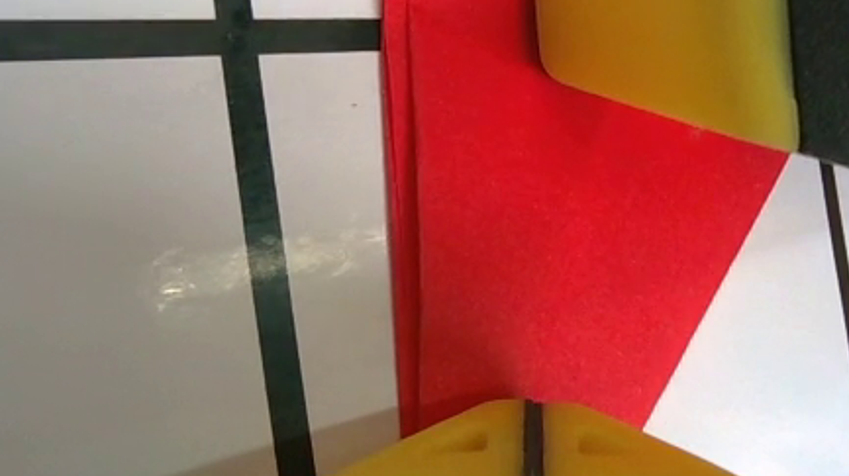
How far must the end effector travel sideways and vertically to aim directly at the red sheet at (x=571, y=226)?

right 0.5 centimetres, up 1.7 centimetres

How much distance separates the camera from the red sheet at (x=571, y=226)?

10.6 centimetres

